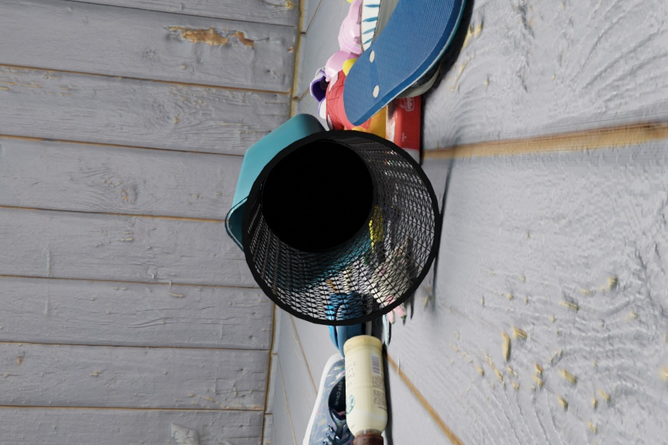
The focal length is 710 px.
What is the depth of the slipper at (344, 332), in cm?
113.7
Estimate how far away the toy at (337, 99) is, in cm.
113.2
